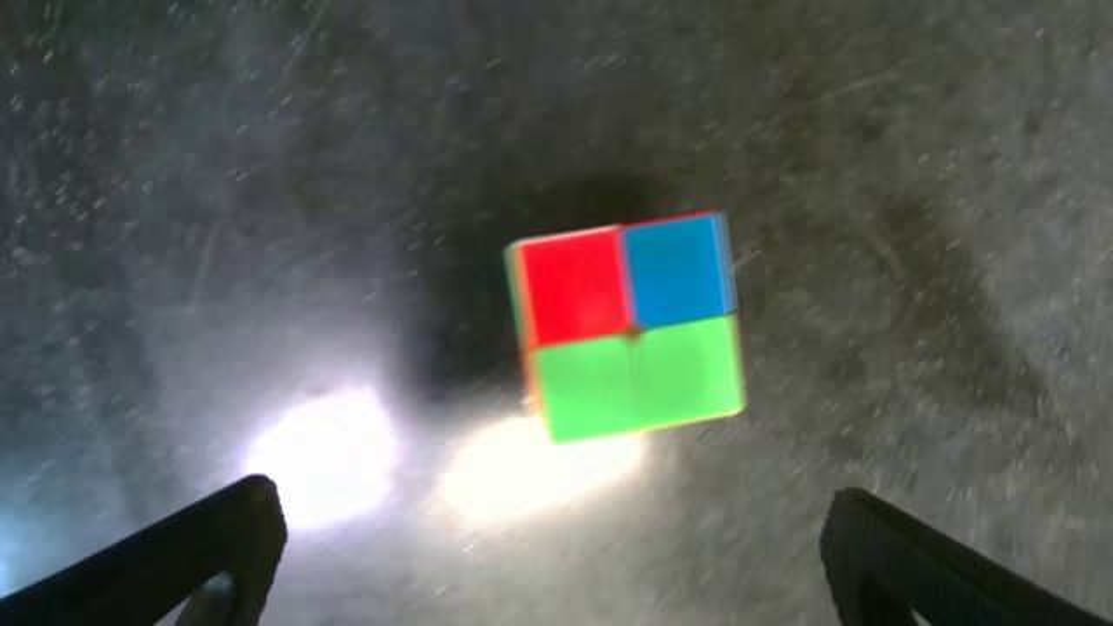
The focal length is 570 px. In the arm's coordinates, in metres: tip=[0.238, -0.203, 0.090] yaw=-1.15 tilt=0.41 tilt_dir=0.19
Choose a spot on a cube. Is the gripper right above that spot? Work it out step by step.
Cube: pixel (619, 287)
Going straight down, the gripper lands at: (538, 422)
Offset right in the image ~ 0.019 m
Offset up in the image ~ 0.034 m
Image right, in the arm's axes = (cos(yaw), sin(yaw)) = (cos(-1.15), sin(-1.15)) = (0.408, -0.913)
Image up, in the arm's axes = (-sin(yaw), cos(yaw)) = (0.913, 0.408)
Move = offset right * image right + offset up * image up = 0.019 * (0.408, -0.913) + 0.034 * (0.913, 0.408) = (0.039, -0.003) m
Goal = tip + move = (0.238, -0.203) + (0.039, -0.003) = (0.277, -0.206) m
Length of the move = sqrt(0.039**2 + (-0.003)**2) = 0.039 m
Lined up (within 0.02 m)? 0.039 >= 0.02, so no
